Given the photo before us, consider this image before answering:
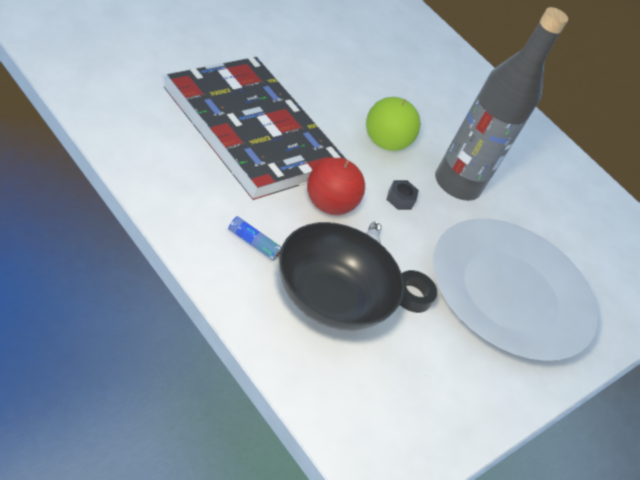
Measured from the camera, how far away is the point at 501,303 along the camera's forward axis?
121.4cm

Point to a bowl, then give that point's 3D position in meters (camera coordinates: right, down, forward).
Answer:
(340, 276), at (0.026, 0.046, 1.155)

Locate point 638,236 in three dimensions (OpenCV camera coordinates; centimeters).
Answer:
(48.8, -0.5, 141.3)

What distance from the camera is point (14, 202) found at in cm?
228.5

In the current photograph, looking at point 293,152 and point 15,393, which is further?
point 15,393

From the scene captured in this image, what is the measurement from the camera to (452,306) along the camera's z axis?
1163 mm

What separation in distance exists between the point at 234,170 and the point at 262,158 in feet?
0.134

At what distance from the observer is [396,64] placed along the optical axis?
1.520m

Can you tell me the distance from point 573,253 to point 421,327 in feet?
1.049

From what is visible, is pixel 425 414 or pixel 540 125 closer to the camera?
pixel 425 414

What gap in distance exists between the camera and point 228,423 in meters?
2.056

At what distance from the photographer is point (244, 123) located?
1262mm

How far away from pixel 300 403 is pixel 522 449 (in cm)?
139.6

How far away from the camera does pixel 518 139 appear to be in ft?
4.875

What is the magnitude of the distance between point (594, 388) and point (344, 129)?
1.667ft

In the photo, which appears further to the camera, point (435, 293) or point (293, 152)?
point (293, 152)

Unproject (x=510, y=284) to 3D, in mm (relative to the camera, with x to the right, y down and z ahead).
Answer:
(257, 60, 1244)

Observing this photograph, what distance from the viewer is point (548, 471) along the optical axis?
2246mm
